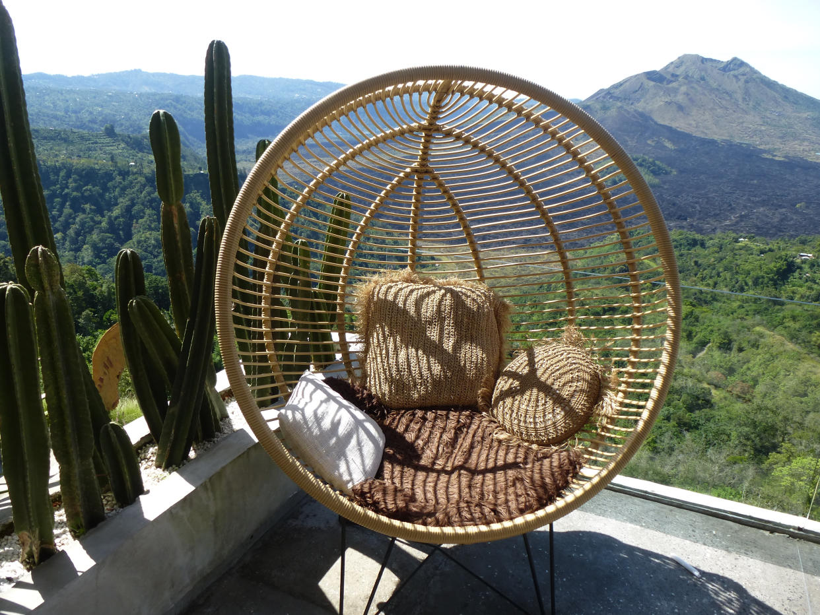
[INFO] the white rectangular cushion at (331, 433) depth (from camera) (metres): 1.5
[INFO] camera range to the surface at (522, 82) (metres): 1.5
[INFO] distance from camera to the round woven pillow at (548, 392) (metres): 1.7
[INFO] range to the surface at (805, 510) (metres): 1.8
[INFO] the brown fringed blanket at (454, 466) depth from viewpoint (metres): 1.6
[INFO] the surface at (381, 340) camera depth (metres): 1.8
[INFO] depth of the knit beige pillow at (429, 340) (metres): 1.8
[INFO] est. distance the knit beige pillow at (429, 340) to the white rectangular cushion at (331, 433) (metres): 0.4
